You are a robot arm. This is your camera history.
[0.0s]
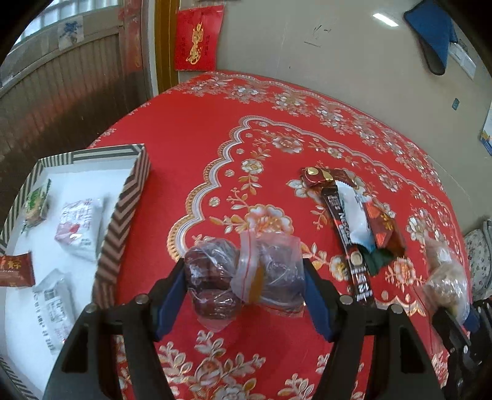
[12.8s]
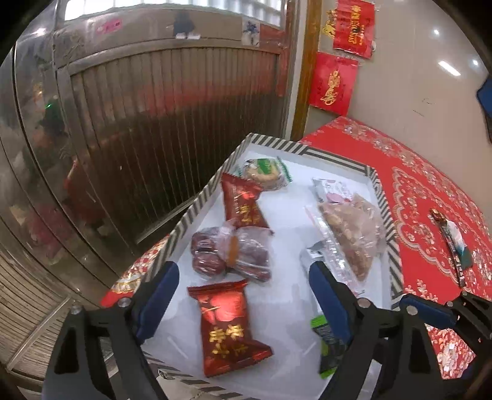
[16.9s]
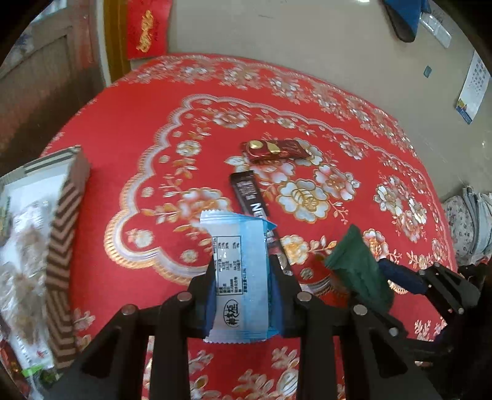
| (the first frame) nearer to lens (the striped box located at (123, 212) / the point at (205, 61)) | The striped box located at (123, 212) |
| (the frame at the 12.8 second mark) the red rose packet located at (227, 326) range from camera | 114 millimetres |
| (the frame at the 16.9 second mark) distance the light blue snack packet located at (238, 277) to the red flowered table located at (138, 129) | 232 millimetres |
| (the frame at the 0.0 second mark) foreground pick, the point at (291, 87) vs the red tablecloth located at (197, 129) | The red tablecloth located at (197, 129) |
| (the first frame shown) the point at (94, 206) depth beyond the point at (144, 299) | 77 millimetres |
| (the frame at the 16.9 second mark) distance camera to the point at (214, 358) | 109 millimetres |
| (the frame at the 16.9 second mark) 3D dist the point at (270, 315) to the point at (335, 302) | 90 millimetres |
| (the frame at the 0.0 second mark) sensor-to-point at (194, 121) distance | 279 millimetres |
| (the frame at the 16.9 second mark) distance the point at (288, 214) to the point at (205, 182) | 87 millimetres |
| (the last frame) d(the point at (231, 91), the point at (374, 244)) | 330 millimetres |
